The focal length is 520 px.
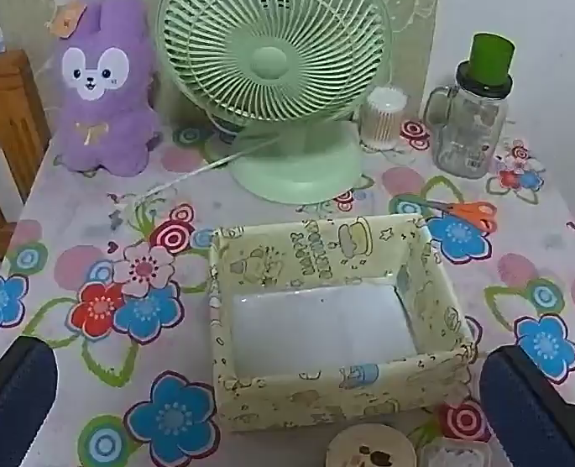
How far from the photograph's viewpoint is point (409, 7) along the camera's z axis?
0.627 meters

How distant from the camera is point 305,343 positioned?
0.479 m

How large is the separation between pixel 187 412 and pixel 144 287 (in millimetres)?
152

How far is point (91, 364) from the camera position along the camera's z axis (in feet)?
1.506

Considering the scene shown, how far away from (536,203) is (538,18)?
276mm

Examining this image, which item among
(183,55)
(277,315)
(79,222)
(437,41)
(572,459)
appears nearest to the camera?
(572,459)

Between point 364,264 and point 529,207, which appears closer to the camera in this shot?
point 364,264

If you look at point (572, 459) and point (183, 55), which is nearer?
point (572, 459)

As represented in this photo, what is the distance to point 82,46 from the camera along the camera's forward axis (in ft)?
1.841

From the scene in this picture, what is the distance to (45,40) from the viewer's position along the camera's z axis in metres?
0.604

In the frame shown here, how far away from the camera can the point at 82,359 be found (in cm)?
46.1

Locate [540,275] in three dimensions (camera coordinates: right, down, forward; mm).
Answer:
(292, 53, 545)

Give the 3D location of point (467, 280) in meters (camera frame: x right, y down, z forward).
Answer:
(0.197, 0.054, 0.540)

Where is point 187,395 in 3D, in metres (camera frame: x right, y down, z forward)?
(-0.088, 0.147, 0.444)

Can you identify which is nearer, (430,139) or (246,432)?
(246,432)

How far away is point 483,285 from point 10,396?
52.3 centimetres

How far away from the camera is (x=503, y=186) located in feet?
2.125

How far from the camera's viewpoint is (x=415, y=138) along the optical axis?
2.344 feet

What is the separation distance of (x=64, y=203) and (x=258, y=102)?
0.977ft

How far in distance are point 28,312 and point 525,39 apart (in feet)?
2.466

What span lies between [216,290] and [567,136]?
0.719 metres

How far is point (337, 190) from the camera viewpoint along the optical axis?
0.629m

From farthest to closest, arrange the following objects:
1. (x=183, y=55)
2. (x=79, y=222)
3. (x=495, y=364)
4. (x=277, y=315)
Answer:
(x=79, y=222) > (x=277, y=315) > (x=183, y=55) > (x=495, y=364)
